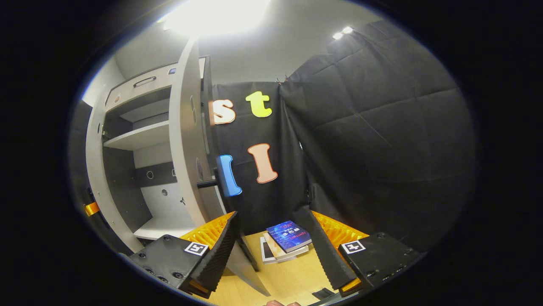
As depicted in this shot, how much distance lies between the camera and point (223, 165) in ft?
2.637

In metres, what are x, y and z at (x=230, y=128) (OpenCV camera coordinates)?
(-0.295, -0.218, 0.895)

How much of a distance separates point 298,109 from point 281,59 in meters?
0.859

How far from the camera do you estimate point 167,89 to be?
317 mm

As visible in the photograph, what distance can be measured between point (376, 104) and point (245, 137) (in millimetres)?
827

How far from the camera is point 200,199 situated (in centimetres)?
14.3

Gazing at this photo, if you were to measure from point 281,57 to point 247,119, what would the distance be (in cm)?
101.9

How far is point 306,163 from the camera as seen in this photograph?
0.991 metres

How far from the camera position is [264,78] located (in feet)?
3.516

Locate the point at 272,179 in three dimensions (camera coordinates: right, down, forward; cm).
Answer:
(0.4, 19.7, 97.5)

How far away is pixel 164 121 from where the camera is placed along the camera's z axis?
12.11 inches

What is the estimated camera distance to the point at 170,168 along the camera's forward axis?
52.0 centimetres

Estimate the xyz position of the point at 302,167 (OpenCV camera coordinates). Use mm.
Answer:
(226, 97, 989)

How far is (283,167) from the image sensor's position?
1023 mm

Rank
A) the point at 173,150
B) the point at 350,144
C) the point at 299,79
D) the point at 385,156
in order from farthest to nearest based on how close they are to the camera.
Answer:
the point at 299,79 → the point at 350,144 → the point at 385,156 → the point at 173,150

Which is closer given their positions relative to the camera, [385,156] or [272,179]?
[385,156]

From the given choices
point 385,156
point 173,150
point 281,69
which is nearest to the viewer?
point 173,150

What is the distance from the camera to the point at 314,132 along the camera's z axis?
2.746ft

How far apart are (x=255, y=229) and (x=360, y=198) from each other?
770mm

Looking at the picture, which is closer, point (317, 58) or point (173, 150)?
point (173, 150)

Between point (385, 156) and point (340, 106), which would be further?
point (340, 106)

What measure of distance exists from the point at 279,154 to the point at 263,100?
1.715ft

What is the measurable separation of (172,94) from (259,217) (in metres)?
0.994
